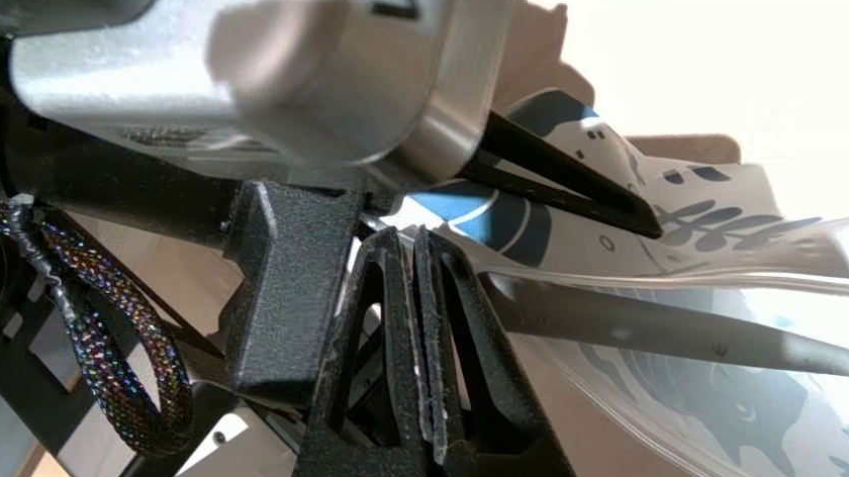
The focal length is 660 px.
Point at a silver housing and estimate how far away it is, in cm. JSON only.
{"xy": [297, 71], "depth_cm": 4.9}
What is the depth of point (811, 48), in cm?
20.4
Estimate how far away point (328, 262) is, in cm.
12.7
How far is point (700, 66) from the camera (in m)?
0.22
